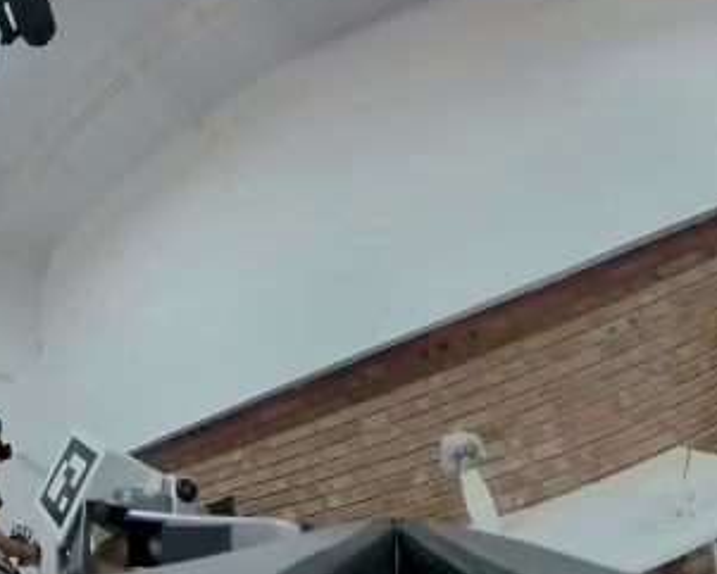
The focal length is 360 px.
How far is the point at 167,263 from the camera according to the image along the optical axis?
5.918 ft

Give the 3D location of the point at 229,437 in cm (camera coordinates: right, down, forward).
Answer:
(-59.4, 66.2, 150.5)

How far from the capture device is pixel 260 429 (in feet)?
4.768

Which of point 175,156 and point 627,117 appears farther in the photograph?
point 175,156

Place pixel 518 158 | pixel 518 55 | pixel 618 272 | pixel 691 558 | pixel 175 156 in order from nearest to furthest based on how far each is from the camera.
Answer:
1. pixel 691 558
2. pixel 618 272
3. pixel 518 158
4. pixel 518 55
5. pixel 175 156

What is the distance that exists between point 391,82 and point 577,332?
1.379 meters

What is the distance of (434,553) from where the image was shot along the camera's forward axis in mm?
76

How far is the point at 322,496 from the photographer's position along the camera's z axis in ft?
4.120

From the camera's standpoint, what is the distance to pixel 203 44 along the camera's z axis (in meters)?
1.769

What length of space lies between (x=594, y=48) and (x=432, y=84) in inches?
29.91

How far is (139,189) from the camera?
7.104ft

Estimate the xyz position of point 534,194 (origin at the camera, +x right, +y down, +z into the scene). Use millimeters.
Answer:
(615, -344, 1189)

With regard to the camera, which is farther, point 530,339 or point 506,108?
point 506,108

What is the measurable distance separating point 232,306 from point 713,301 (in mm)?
1897

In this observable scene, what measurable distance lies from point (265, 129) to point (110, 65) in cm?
98.6

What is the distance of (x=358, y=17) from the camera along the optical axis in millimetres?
1840

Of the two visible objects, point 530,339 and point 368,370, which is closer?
point 530,339

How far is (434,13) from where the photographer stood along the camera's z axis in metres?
1.716

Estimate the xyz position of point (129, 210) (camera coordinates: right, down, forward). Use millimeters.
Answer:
(-1447, -513, 2136)

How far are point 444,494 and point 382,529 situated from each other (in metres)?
1.227

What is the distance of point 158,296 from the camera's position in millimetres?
1757

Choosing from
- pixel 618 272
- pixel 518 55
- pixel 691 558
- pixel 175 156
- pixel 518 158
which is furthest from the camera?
pixel 175 156

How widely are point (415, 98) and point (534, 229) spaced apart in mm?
829
